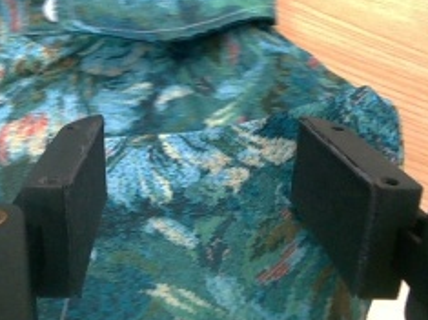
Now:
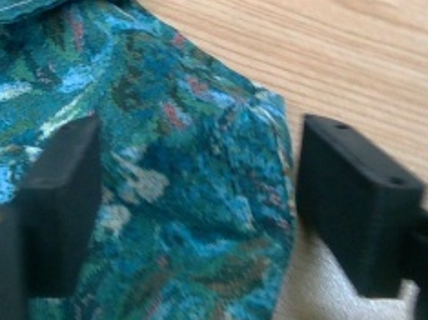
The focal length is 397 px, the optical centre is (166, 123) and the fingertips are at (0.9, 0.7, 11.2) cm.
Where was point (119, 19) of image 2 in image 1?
[268, 43]
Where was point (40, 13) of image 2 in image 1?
[211, 34]
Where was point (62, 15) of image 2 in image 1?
[219, 37]
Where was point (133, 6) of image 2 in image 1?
[273, 33]
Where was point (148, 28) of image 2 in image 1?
[289, 51]
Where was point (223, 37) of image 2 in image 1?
[344, 63]
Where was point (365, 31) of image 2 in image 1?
out of view
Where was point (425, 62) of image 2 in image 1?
out of view
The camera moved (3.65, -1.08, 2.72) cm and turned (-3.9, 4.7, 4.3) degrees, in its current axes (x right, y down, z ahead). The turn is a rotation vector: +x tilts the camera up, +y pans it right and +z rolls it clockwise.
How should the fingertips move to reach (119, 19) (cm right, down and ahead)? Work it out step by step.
Same point in image 1: (268, 43)
Lens distortion: small
With the camera's turn undone = (268, 43) rotated by (3.9, -4.7, -4.3) degrees = (228, 10)
Disparity in x = 228 - 119 = 109 px
Pixels from centre = 228 - 166 = 62 px
Depth = (focal length * move right - pixels from centre * move ahead) / disparity = (397 * 3.65 - 62 * 2.72) / 109 = (1449.05 - 168.64) / 109 = 1280.41 / 109 = 11.7 cm
Right of the camera = (x - centre x) * depth / focal length = (119 - 166) * 11.7 / 397 = -1.4 cm
Down from the camera = (y - centre y) * depth / focal length = (19 - 123) * 11.7 / 397 = -3.1 cm
From the fingertips = (right, down, depth) - fingertips = (-1.4, -3.1, 11.7) - (0.9, 0.7, 11.2) = (-2.3, -3.8, 0.5) cm
Between the fingers? no
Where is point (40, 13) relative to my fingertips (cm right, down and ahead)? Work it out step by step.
Same point in image 1: (211, 34)
Lens distortion: small
With the camera's turn undone = (211, 34) rotated by (3.9, -4.7, -4.3) degrees = (171, 4)
Disparity in x = 171 - 40 = 131 px
Pixels from centre = 171 - 166 = 5 px
Depth = (focal length * move right - pixels from centre * move ahead) / disparity = (397 * 3.65 - 5 * 2.72) / 131 = (1449.05 - 13.6) / 131 = 1435.45 / 131 = 11.0 cm
Right of the camera = (x - centre x) * depth / focal length = (40 - 166) * 11.0 / 397 = -3.5 cm
Down from the camera = (y - centre y) * depth / focal length = (13 - 123) * 11.0 / 397 = -3.0 cm
From the fingertips = (right, down, depth) - fingertips = (-3.5, -3.0, 11.0) - (0.9, 0.7, 11.2) = (-4.4, -3.7, -0.2) cm
Between the fingers? no
